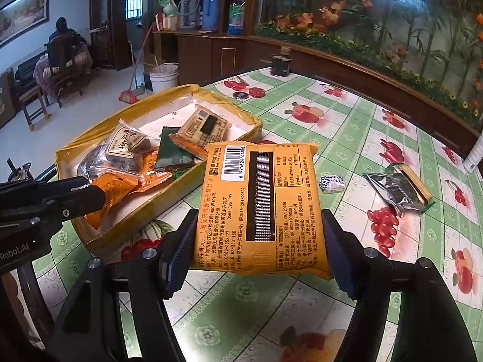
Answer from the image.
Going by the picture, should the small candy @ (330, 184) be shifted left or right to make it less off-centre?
left

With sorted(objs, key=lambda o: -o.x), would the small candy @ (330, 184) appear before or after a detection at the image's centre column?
before

